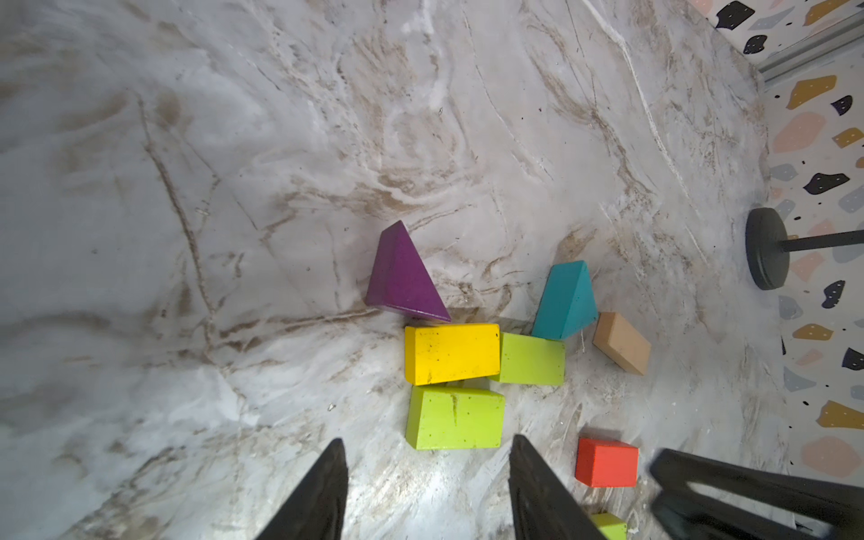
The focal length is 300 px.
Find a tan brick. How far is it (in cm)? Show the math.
Position in the image: (619, 340)
Edges: (610, 358), (635, 329)
Span in pixels = √((635 - 610)² + (358 - 329)²) = 38 px
Physical span ≈ 3.3 cm
Depth = focal length × physical span / span in pixels = 300 × 3.3 / 38 = 26.1 cm
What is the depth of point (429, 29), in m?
0.20
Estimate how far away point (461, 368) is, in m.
0.18
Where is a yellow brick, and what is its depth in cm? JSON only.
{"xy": [451, 351], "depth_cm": 17.7}
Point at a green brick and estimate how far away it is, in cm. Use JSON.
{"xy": [454, 417], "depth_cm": 17.5}
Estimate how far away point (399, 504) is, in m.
0.17
